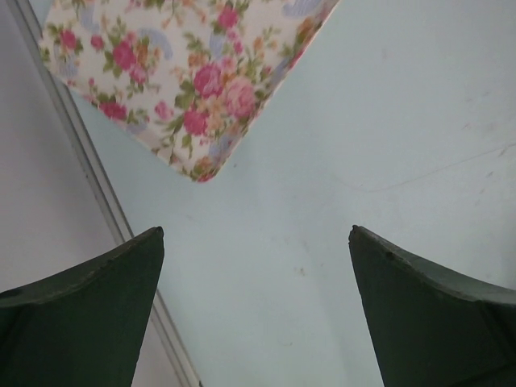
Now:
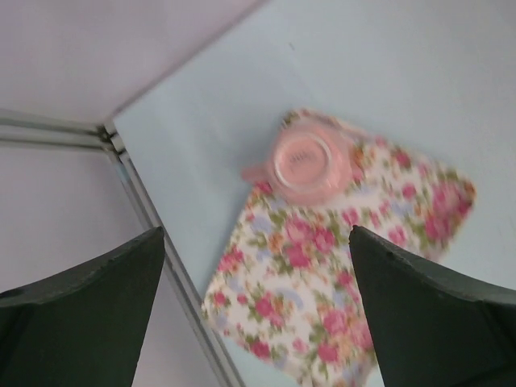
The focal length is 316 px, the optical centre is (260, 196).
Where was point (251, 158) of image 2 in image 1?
out of view
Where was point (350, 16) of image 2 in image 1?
out of view
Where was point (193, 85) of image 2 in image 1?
out of view
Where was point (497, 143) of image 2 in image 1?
out of view
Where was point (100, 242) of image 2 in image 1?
out of view
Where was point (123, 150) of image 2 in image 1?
out of view
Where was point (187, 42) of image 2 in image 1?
out of view
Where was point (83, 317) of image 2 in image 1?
on the gripper
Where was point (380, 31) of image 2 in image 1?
out of view
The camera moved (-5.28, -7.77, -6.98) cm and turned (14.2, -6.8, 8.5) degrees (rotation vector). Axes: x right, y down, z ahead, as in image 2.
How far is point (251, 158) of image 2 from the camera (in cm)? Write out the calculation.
In image 1: out of view, so can't triangulate
Depth ≈ 38.5 cm
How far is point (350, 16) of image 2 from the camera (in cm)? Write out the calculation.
In image 1: out of view, so can't triangulate
Depth ≈ 34.0 cm
